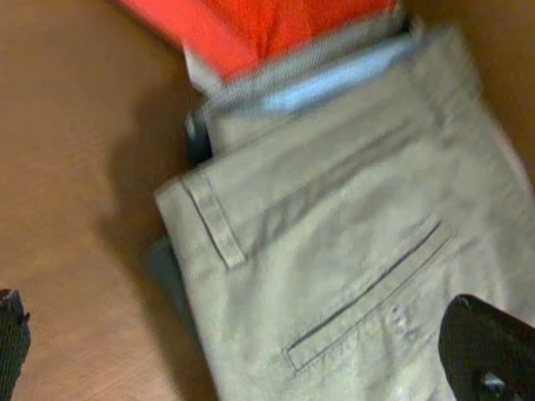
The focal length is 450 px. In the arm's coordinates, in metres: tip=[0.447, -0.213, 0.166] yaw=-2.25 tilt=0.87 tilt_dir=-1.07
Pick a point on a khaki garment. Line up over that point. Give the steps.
Khaki garment: pixel (364, 217)
Spot straight below the gripper: (106, 315)
Error right in the image ≈ 0.141 m
Error up in the image ≈ 0.057 m
Image right, in the arm's axes = (cos(yaw), sin(yaw)) = (cos(-2.25), sin(-2.25)) = (-0.628, -0.778)
Image up, in the arm's axes = (-sin(yaw), cos(yaw)) = (0.778, -0.628)
Move = error right × image right + error up × image up = 0.141 × (-0.628, -0.778) + 0.057 × (0.778, -0.628) = (-0.044, -0.145) m
Target = tip + move = (0.447, -0.213) + (-0.044, -0.145) = (0.403, -0.358) m
Distance to move = √((-0.044)² + (-0.145)²) = 0.152 m
Lined up to begin with (within 0.02 m)? 0.152 ≥ 0.02, so no
